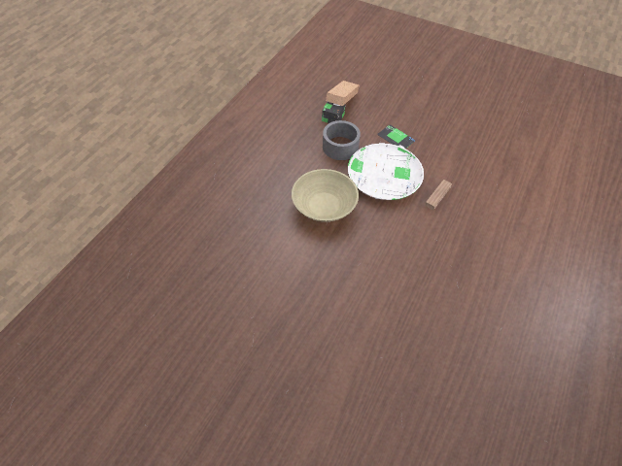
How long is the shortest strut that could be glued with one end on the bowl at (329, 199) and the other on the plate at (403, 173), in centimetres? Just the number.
1.4

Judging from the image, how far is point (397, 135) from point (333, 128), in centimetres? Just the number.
17.0

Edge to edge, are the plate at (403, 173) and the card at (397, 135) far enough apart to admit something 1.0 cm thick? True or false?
true

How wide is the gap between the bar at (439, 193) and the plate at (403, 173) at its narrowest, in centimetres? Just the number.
3.3

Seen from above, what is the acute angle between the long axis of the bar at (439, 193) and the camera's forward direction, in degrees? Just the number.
36

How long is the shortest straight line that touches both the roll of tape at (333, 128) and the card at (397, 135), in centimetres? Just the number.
6.4

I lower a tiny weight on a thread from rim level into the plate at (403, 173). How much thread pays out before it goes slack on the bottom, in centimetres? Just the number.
1.7

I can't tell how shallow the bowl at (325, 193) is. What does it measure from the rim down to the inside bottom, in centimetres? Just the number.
3.8

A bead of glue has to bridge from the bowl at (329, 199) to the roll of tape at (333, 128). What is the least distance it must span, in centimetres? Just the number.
7.3

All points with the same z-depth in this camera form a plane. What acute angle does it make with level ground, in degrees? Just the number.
35

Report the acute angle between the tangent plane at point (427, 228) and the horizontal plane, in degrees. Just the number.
0

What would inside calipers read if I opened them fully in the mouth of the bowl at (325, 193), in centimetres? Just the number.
14.2

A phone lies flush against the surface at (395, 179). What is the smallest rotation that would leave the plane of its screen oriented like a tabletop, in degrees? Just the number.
0

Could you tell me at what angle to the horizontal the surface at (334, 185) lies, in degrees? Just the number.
40

